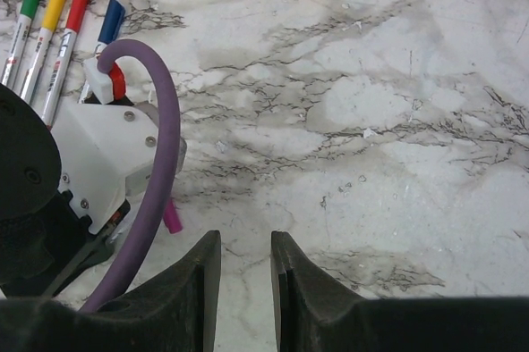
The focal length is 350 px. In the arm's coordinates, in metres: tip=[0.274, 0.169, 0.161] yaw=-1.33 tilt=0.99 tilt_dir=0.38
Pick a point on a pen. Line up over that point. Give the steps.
Pen: at (11, 61)
Going straight down, the gripper lands at: (288, 232)
Gap right in the picture: about -0.265 m
Gap up in the picture: about 0.167 m
Picture right, in the arm's axes = (cos(yaw), sin(yaw)) = (cos(-1.33), sin(-1.33)) = (0.238, -0.971)
Picture up, in the arm's axes = (-sin(yaw), cos(yaw)) = (0.971, 0.238)
Move = gap right * picture right + gap up * picture up = -0.265 * (0.238, -0.971) + 0.167 * (0.971, 0.238) = (0.099, 0.297) m
Goal = tip + move = (0.274, 0.169) + (0.099, 0.297) = (0.373, 0.466) m
Distance to move = sqrt(0.099^2 + 0.297^2) = 0.313 m
Lined up already (within 0.02 m)? 0.313 >= 0.02, so no
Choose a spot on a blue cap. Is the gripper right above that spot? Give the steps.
Blue cap: at (115, 12)
Going straight down, the gripper lands at: (288, 232)
Gap right in the picture: about -0.153 m
Gap up in the picture: about 0.202 m
Picture right, in the arm's axes = (cos(yaw), sin(yaw)) = (cos(-1.33), sin(-1.33)) = (0.238, -0.971)
Picture up, in the arm's axes = (-sin(yaw), cos(yaw)) = (0.971, 0.238)
Move = gap right * picture right + gap up * picture up = -0.153 * (0.238, -0.971) + 0.202 * (0.971, 0.238) = (0.160, 0.197) m
Goal = tip + move = (0.274, 0.169) + (0.160, 0.197) = (0.434, 0.366) m
Distance to move = sqrt(0.160^2 + 0.197^2) = 0.254 m
Lined up (within 0.02 m)? 0.254 >= 0.02, so no
